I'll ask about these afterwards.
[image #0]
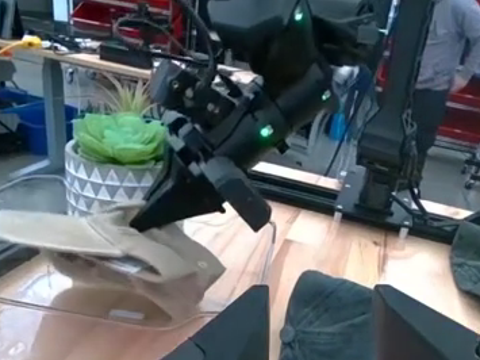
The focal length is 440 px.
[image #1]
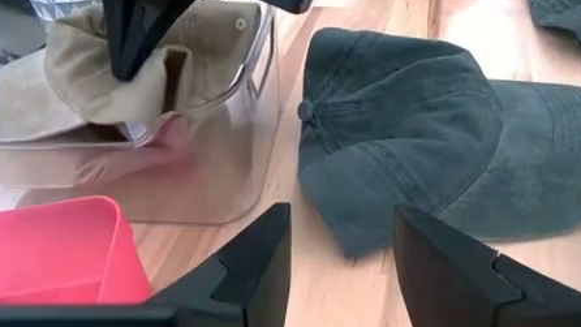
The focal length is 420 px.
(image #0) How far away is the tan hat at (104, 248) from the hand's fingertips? around 26.5 centimeters
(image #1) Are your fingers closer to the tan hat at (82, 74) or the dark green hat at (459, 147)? the dark green hat
